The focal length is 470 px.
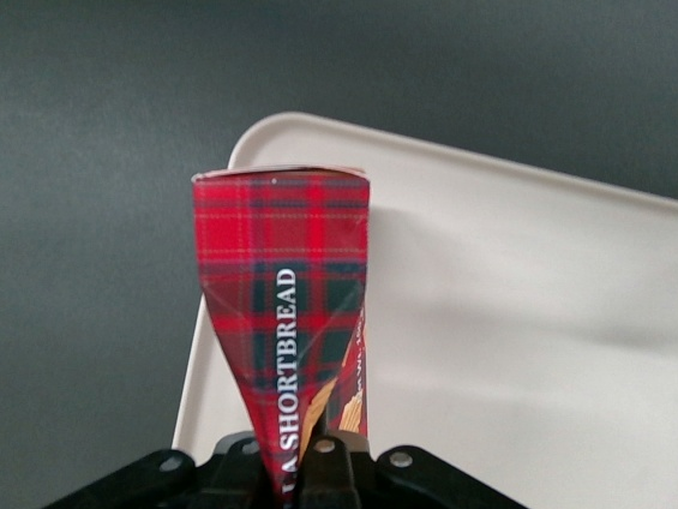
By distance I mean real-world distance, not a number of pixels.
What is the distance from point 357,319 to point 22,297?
0.221 meters

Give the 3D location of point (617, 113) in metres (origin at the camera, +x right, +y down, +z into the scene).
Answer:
(0.157, -0.080, 0.265)

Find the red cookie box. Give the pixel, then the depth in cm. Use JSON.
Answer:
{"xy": [281, 310], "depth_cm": 10.5}

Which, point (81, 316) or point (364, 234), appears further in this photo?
point (81, 316)

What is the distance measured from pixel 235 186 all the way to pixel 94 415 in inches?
8.45

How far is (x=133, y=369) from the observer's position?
253 mm

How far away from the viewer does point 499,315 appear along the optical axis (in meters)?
0.265

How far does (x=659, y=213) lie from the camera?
0.880 feet

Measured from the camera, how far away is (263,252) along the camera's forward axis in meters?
0.104

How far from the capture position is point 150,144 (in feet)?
0.809

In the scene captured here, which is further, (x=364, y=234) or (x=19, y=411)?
(x=19, y=411)

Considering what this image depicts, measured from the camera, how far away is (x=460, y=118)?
0.258 meters

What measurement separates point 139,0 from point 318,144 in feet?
0.395

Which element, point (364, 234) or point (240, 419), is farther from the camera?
point (240, 419)

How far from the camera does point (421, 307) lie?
0.262 metres

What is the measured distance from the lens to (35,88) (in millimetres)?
241

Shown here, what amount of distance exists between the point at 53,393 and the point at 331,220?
22.7cm

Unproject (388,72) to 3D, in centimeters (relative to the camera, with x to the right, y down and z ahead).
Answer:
(2.7, -9.9, 25.4)
